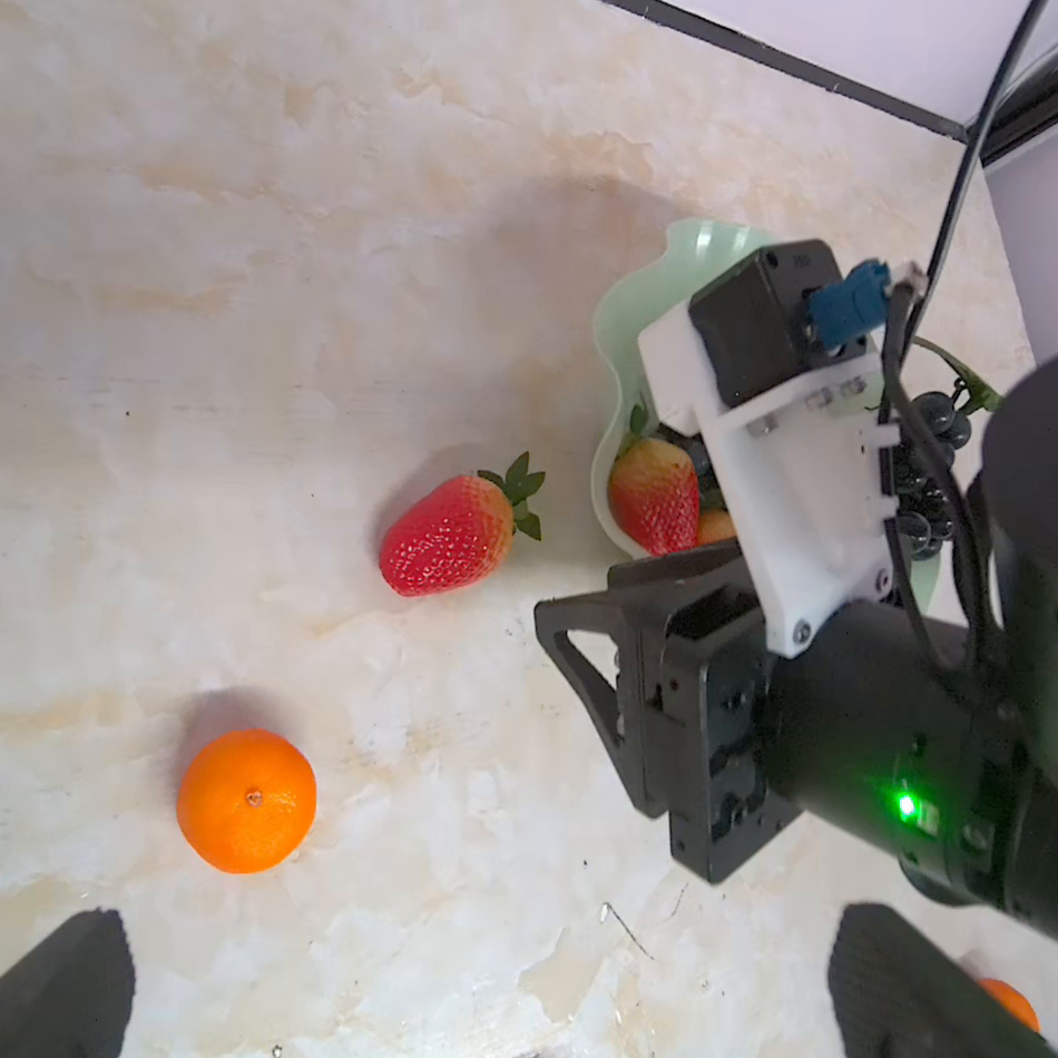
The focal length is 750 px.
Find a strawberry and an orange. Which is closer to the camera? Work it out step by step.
Strawberry: at (452, 540), depth ~ 29.8 cm
Orange: at (244, 809), depth ~ 23.7 cm
Compare the depths: 23.7 < 29.8
Closer to the camera: orange
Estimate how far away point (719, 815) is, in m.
0.20
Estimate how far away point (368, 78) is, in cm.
36.0
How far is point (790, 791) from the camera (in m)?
0.20
